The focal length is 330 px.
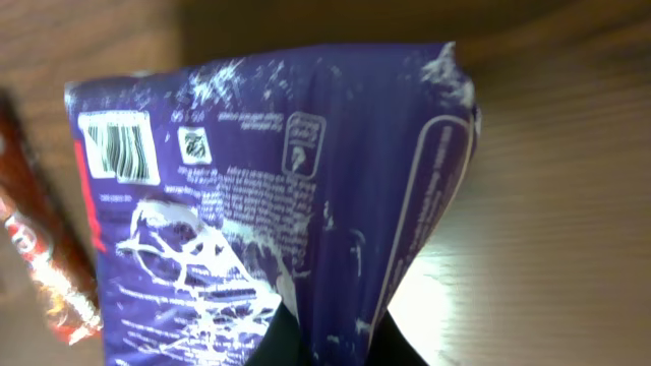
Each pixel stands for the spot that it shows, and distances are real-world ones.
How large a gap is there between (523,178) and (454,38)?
63 mm

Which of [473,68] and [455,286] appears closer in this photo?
[473,68]

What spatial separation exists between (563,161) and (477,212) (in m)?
0.038

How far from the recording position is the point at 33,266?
0.205 m

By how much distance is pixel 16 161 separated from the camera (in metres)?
0.194

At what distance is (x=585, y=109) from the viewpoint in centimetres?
12.0

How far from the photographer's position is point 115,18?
0.511 ft

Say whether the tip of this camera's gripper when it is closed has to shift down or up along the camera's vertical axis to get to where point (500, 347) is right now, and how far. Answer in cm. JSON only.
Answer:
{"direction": "down", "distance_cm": 4.9}

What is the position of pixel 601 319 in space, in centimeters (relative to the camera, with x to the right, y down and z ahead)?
(12.5, 6.2, 14.7)

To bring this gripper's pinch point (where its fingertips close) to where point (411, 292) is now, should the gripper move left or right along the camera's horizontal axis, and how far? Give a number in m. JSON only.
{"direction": "right", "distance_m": 0.045}

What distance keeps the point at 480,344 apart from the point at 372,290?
0.456 ft

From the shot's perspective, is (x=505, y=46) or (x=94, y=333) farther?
(x=94, y=333)

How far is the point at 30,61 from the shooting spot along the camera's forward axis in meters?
0.178

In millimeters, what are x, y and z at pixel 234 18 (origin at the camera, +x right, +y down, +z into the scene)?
(-38, -70, 141)

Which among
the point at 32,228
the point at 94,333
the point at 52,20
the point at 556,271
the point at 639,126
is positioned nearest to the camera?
the point at 639,126

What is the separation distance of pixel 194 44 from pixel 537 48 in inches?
5.51

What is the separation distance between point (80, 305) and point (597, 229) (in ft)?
0.973

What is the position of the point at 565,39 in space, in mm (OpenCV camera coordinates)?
(85, -50, 114)

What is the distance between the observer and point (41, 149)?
200 millimetres

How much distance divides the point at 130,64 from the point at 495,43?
16.4 centimetres

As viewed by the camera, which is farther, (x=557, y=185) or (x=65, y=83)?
(x=65, y=83)

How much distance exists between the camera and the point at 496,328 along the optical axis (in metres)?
0.162

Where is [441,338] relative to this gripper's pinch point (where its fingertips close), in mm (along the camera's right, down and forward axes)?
(63, 47, 78)

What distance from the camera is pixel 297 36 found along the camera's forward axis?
0.449 feet

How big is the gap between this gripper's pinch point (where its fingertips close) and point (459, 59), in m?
0.101

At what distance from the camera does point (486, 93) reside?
0.415 feet

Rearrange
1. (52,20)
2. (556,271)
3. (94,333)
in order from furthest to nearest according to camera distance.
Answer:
(94,333) > (52,20) > (556,271)
